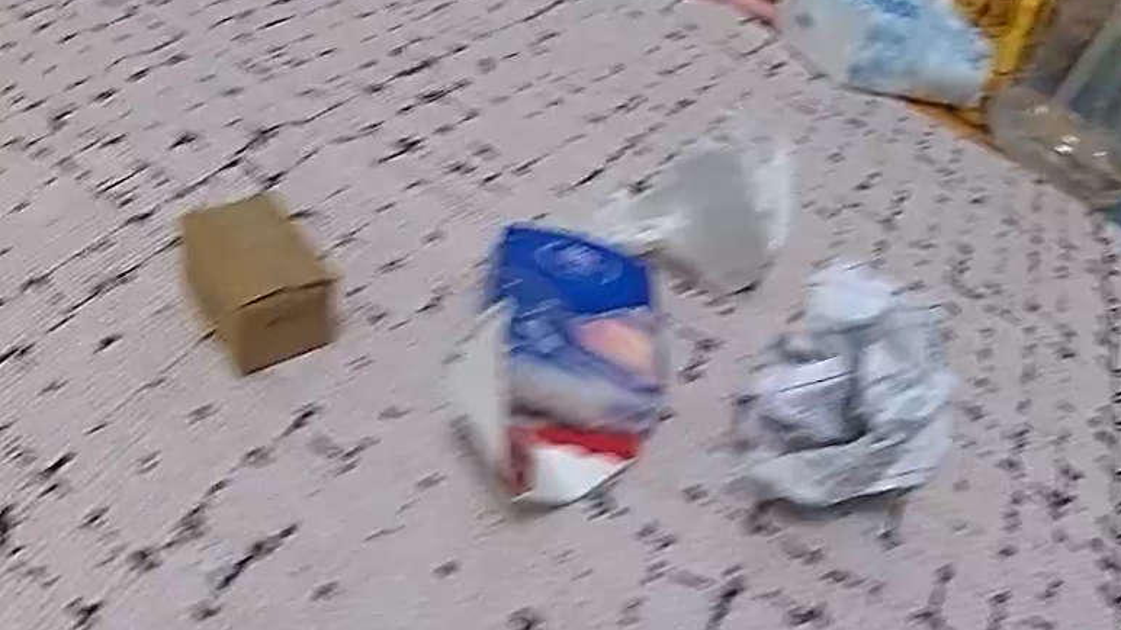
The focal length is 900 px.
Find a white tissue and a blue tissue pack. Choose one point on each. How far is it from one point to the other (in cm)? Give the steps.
White tissue: at (854, 404), depth ≈ 24.4 cm
Blue tissue pack: at (580, 344), depth ≈ 25.2 cm
Gap across the image ≈ 7.8 cm
Depth gap = 25.2 - 24.4 = 0.8 cm
Total distance = √(gap across the image² + depth gap²) = √(7.8² + 0.8²) = 7.8 cm
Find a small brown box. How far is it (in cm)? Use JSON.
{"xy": [257, 279], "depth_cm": 21.8}
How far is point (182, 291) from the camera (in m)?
0.239
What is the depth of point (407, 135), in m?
0.337
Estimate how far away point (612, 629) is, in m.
0.216
